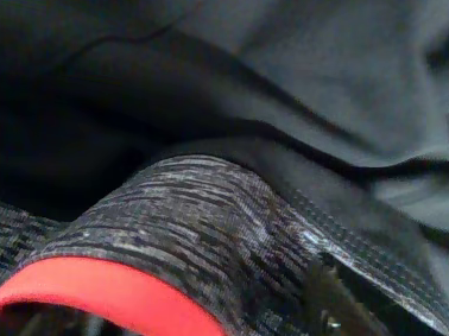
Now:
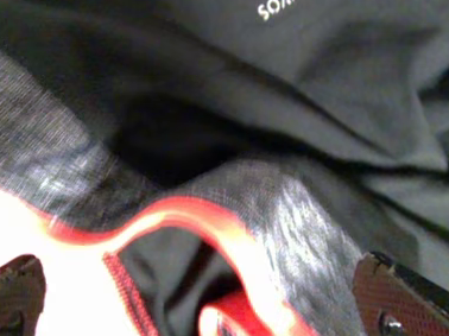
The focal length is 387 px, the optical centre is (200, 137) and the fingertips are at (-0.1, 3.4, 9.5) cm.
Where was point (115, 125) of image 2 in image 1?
out of view
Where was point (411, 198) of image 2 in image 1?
[413, 204]
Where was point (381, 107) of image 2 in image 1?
[369, 82]
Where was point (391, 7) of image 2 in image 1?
out of view
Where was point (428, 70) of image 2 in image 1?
[435, 23]
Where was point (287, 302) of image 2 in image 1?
out of view
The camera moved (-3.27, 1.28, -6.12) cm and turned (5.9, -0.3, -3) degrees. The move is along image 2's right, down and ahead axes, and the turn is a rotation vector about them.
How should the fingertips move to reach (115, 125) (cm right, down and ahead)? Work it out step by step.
Same point in image 1: out of view, so can't triangulate
Estimated depth: about 17.1 cm
Right of the camera = (x - centre x) * depth / focal length = (115 - 200) * 17.1 / 387 = -3.8 cm
Down from the camera = (y - centre y) * depth / focal length = (125 - 137) * 17.1 / 387 = -0.5 cm
From the fingertips = (right, down, depth) - fingertips = (-3.8, -0.5, 17.1) - (-0.1, 3.4, 9.5) = (-3.7, -3.9, 7.6) cm
Is that point where the fingertips would close? no
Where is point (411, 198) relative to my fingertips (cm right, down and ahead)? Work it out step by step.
Same point in image 1: (413, 204)
Lens distortion: small
With the camera's turn undone = (413, 204) rotated by (-5.9, 0.3, 3) degrees = (416, 258)
Parallax in y = 258 - 198 = 60 px
Pixels from centre = 258 - 137 = 121 px
Depth = (focal length * move down - pixels from centre * move ahead) / parallax = (387 * 1.28 - 121 * (-6.12)) / 60 = (495.36 - (-740.52)) / 60 = 1235.88 / 60 = 20.6 cm
Right of the camera = (x - centre x) * depth / focal length = (411 - 200) * 20.6 / 387 = 11.2 cm
Down from the camera = (y - centre y) * depth / focal length = (198 - 137) * 20.6 / 387 = 3.2 cm
From the fingertips = (right, down, depth) - fingertips = (11.2, 3.2, 20.6) - (-0.1, 3.4, 9.5) = (11.3, -0.2, 11.1) cm
Is that point where the fingertips would close? no
